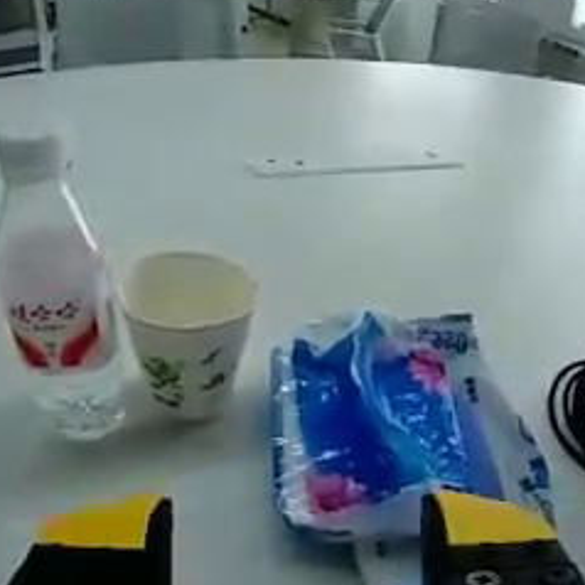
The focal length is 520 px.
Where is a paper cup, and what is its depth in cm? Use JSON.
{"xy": [188, 303], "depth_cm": 29.2}
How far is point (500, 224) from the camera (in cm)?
53.9
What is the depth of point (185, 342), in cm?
25.0
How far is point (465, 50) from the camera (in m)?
2.20
